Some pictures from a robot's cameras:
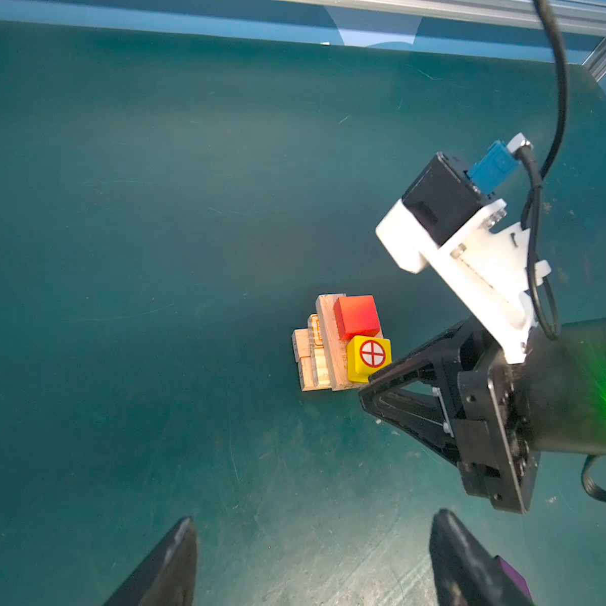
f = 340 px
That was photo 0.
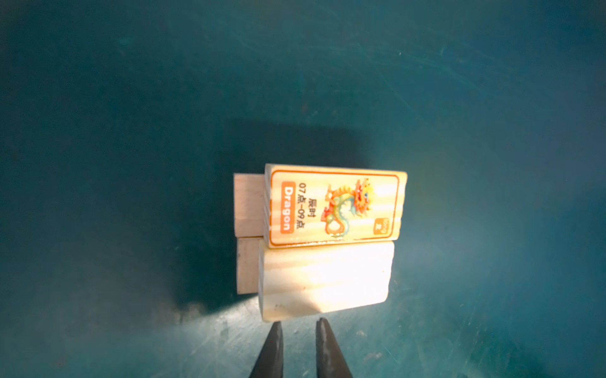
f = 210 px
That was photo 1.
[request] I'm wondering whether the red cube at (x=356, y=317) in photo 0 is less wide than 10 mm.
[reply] no
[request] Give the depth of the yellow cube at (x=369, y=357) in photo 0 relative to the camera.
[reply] Approximately 251 mm.
